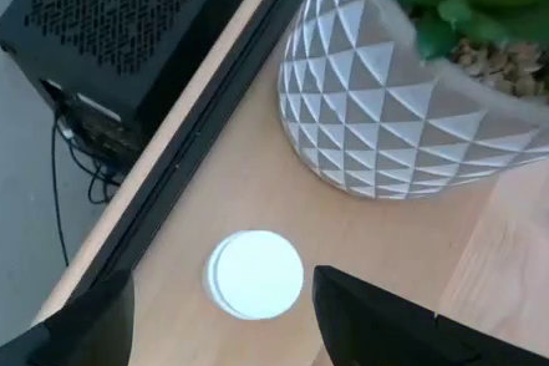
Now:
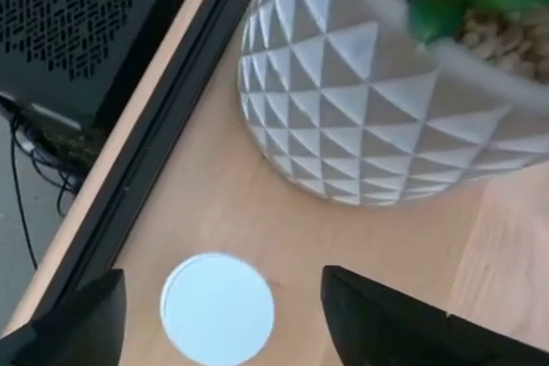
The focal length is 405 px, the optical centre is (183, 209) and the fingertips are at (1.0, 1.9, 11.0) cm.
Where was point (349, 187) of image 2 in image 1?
[366, 178]
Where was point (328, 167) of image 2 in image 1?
[349, 159]
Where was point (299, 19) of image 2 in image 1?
[335, 35]
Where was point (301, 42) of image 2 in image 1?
[336, 54]
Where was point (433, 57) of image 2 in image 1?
[432, 71]
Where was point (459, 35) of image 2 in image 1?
[457, 56]
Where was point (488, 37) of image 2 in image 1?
[479, 60]
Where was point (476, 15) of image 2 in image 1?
[470, 43]
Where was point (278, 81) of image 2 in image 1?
[313, 84]
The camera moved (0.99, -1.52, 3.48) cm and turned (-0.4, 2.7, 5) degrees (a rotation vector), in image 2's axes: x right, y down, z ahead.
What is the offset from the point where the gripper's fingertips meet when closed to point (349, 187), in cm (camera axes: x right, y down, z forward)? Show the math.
Match in image 1: (366, 178)
Lens distortion: small
With the camera's turn undone = (366, 178) rotated by (0.4, -2.7, -5) degrees = (340, 161)
Shift in y = 161 − 187 = -26 px
Pixels from centre = 161 − 209 = -48 px
Depth = (focal length × move down − pixels from centre × move ahead) / shift = (405 × (-1.52) − (-48) × 3.48) / (-26) = (-615.6 − (-167.04)) / (-26) = -448.56 / (-26) = 17.3 cm
Right of the camera = (x − centre x) × depth / focal length = (349 − 183) × 17.3 / 405 = 7.1 cm
Down from the camera = (y − centre y) × depth / focal length = (187 − 209) × 17.3 / 405 = -0.9 cm
From the fingertips = (right, down, depth) − fingertips = (7.1, -0.9, 17.3) − (1.0, 1.9, 11.0) = (6.1, -2.8, 6.3) cm
Between the fingers? no
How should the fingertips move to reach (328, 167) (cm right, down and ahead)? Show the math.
Match in image 1: (349, 159)
Lens distortion: small
With the camera's turn undone = (349, 159) rotated by (0.4, -2.7, -5) degrees = (322, 144)
Shift in y = 144 − 167 = -23 px
Pixels from centre = 144 − 209 = -65 px
Depth = (focal length × move down − pixels from centre × move ahead) / shift = (405 × (-1.52) − (-65) × 3.48) / (-23) = (-615.6 − (-226.2)) / (-23) = -389.4 / (-23) = 16.9 cm
Right of the camera = (x − centre x) × depth / focal length = (328 − 183) × 16.9 / 405 = 6.1 cm
Down from the camera = (y − centre y) × depth / focal length = (167 − 209) × 16.9 / 405 = -1.8 cm
From the fingertips = (right, down, depth) − fingertips = (6.1, -1.8, 16.9) − (1.0, 1.9, 11.0) = (5.1, -3.7, 5.9) cm
Between the fingers? no
